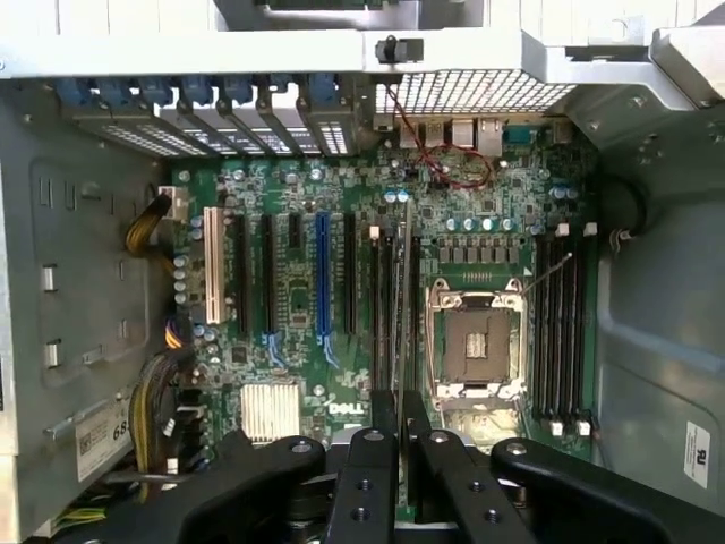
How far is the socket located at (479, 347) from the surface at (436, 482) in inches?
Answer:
10 in
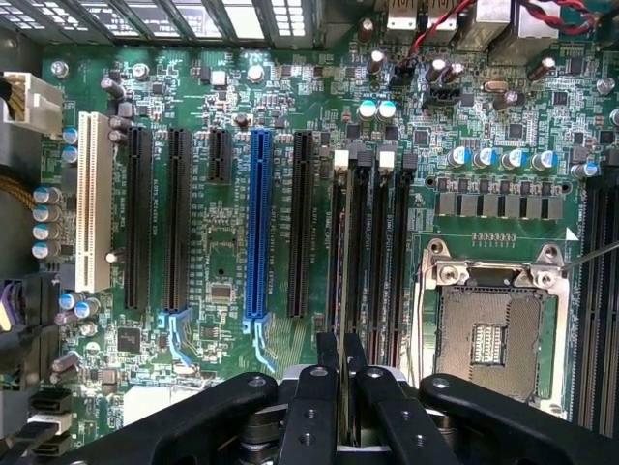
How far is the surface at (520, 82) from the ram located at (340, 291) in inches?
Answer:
5 in
